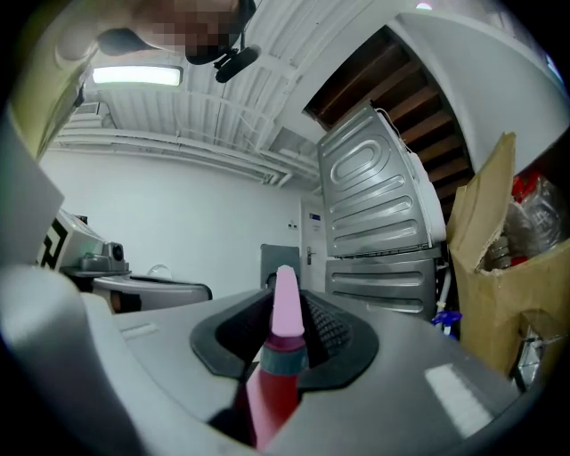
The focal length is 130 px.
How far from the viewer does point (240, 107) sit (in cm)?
111.0

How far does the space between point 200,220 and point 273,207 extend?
3.769 feet

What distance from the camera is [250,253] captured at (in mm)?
1858

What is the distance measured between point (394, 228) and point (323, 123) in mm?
1442

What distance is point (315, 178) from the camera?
7.933 ft

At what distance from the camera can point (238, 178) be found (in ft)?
6.722

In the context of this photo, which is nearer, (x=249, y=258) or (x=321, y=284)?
(x=249, y=258)

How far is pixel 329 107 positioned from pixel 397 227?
1.423 metres

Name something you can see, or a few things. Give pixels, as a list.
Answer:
- pink spray bottle [280, 356]

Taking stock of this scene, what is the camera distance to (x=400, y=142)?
0.448m

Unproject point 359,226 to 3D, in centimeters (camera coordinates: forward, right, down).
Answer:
(55.2, 32.1, 0.6)

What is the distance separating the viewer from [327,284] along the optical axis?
2.137 ft

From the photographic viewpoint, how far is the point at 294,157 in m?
1.785

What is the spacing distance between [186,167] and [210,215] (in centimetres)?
86.7

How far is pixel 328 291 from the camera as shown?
63.9cm

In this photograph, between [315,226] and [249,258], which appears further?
[315,226]

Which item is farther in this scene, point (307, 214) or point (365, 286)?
point (307, 214)

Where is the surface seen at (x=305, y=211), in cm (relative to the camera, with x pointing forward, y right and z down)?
(257.6, 37.3, -27.0)
